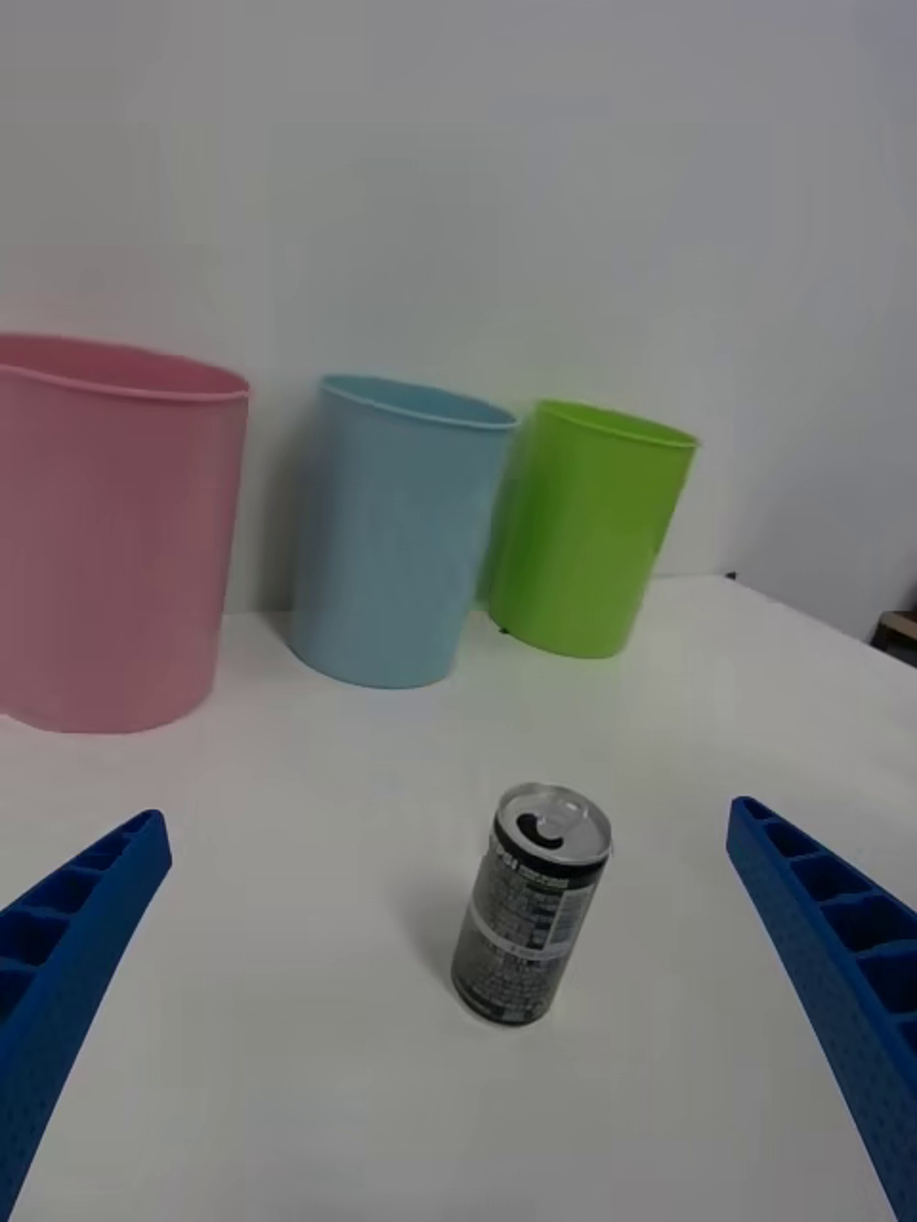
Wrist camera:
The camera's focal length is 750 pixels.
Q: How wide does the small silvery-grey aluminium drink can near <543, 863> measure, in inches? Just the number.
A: 1.9
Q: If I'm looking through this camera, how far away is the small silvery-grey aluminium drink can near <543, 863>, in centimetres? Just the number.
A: 31.2
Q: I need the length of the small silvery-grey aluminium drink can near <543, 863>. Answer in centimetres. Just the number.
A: 11.2
